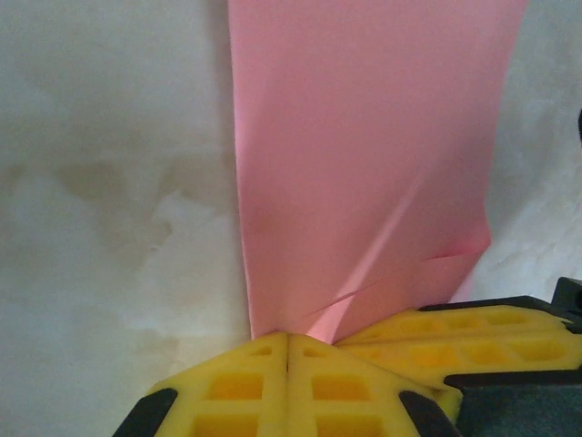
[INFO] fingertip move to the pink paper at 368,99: right by 19 mm, up by 60 mm, forward by 22 mm
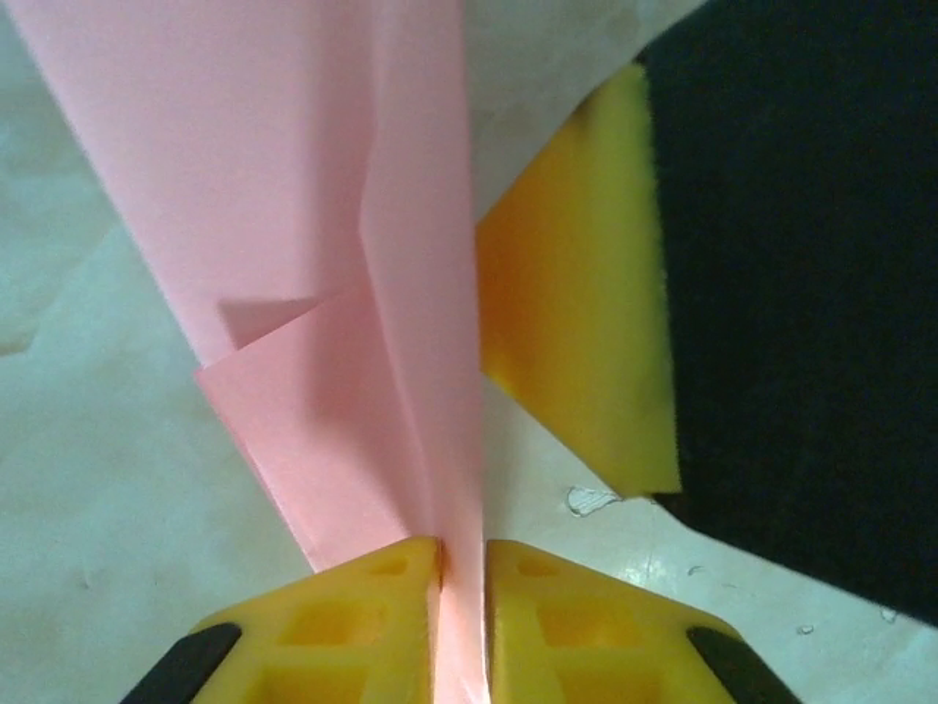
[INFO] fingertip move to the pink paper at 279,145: left by 34 mm, up by 61 mm, forward by 41 mm
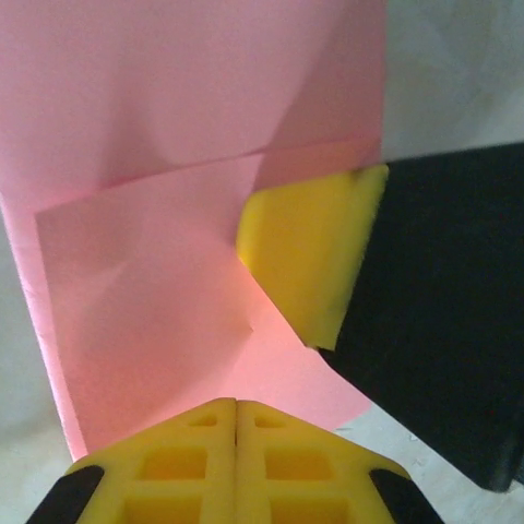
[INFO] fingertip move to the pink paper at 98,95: left by 27 mm, up by 65 mm, forward by 18 mm
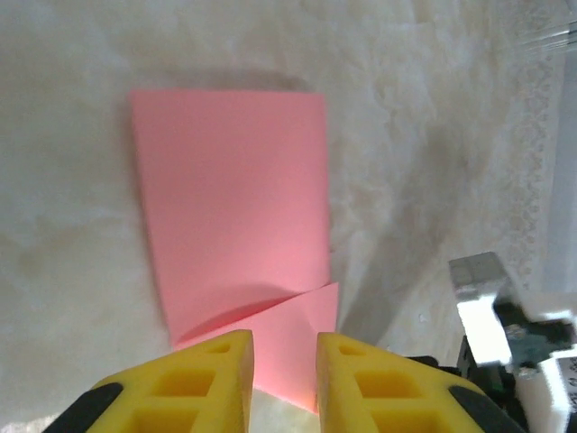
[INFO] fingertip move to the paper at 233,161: left by 24 mm, up by 25 mm, forward by 84 mm
